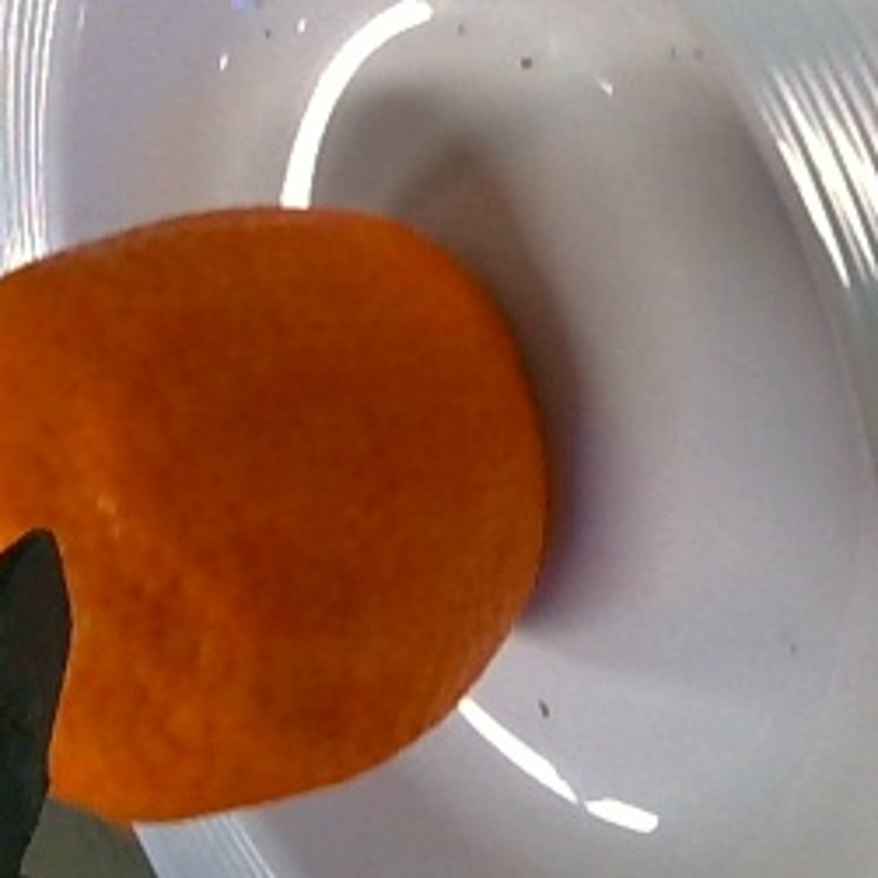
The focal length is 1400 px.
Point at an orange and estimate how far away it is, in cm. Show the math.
Position in the image: (260, 414)
Edges: (158, 223), (300, 790)
Size in pixels = √((300 - 158)² + (790 - 223)²) = 585 px
True size ≈ 6.3 cm
Distance = focal length × true size / size in pixels = 1400 × 6.3 / 585 = 15.1 cm
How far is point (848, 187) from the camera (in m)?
0.090
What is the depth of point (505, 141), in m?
0.163
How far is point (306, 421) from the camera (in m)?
0.140
